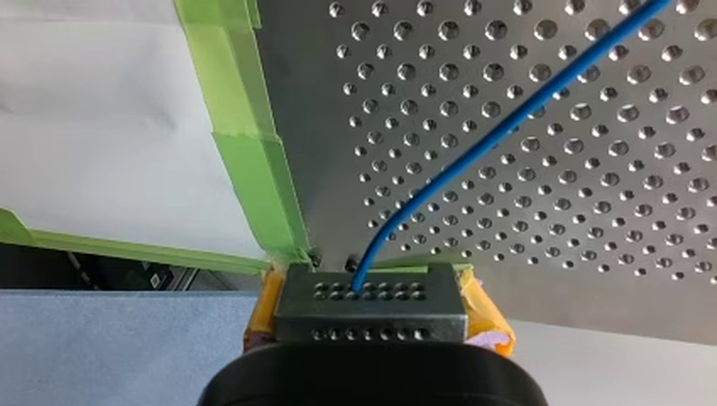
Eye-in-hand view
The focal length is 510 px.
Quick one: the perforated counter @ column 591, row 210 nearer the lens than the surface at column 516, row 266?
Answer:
Yes.
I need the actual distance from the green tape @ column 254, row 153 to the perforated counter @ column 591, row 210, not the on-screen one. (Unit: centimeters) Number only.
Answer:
19.8
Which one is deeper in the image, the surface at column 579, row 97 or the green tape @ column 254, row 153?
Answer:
green tape @ column 254, row 153
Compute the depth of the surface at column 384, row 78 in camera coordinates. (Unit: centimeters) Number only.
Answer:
25.2
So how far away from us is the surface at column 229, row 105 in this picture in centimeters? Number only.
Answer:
29.1
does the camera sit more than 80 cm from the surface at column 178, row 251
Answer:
No.
